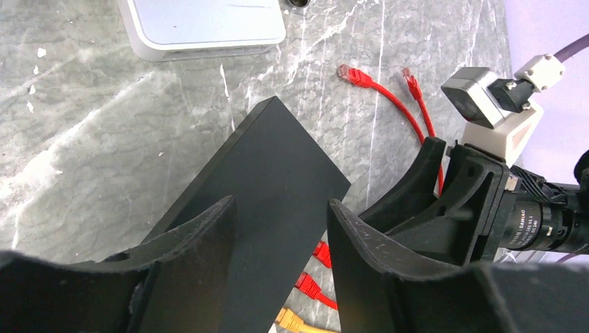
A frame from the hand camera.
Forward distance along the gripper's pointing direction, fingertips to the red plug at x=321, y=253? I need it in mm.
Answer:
19 millimeters.
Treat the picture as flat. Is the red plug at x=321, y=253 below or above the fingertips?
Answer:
In the picture, the red plug at x=321, y=253 is below the fingertips.
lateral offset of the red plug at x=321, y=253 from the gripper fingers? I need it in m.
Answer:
That's 0.029 meters to the right.
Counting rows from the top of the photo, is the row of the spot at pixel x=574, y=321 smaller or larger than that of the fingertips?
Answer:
The row number is larger for the spot at pixel x=574, y=321.
